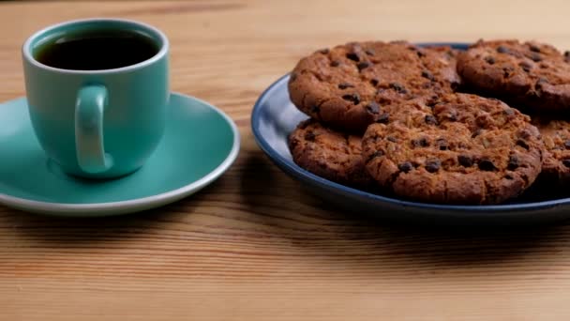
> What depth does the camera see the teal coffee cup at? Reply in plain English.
The camera is separated from the teal coffee cup by 56.8 cm.
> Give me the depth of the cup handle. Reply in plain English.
From the lens, the cup handle is about 56.3 cm away.
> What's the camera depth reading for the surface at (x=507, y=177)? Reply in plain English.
The z-distance from the camera to the surface at (x=507, y=177) is 55.6 cm.
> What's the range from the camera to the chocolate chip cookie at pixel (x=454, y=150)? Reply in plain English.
Relative to the camera, the chocolate chip cookie at pixel (x=454, y=150) sits at a depth of 57.6 cm.
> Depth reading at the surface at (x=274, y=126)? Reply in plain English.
The depth of the surface at (x=274, y=126) is 65.4 cm.
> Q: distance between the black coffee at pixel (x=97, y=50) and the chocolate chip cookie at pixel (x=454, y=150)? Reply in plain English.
The distance of the black coffee at pixel (x=97, y=50) from the chocolate chip cookie at pixel (x=454, y=150) is about 18.9 cm.
